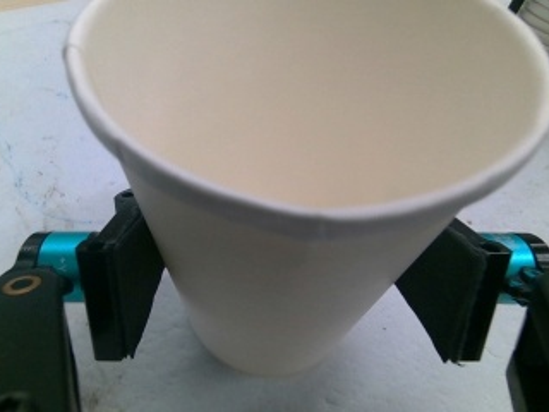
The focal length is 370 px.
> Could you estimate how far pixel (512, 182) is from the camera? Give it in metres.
roughly 0.189 metres
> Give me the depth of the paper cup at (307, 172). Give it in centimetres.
roughly 9.2 centimetres
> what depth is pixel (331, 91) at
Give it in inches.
roughly 3.3 inches
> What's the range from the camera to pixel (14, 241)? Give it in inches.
roughly 5.0 inches
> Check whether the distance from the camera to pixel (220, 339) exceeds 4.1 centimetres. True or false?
true
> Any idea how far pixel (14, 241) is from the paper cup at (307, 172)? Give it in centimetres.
roughly 11.1 centimetres
